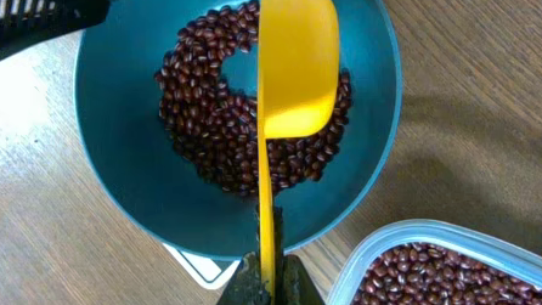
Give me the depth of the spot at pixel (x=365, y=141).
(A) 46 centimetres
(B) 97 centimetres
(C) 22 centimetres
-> (C) 22 centimetres
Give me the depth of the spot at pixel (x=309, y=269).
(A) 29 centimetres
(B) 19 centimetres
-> (A) 29 centimetres
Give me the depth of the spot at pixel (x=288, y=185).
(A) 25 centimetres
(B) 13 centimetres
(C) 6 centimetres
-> (A) 25 centimetres
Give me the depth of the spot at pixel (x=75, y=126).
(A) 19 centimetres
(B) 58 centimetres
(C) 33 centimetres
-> (C) 33 centimetres
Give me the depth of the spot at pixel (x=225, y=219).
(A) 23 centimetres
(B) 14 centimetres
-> (A) 23 centimetres
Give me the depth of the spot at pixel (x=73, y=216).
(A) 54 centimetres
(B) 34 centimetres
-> (B) 34 centimetres
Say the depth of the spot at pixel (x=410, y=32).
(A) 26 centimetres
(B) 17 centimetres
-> (A) 26 centimetres
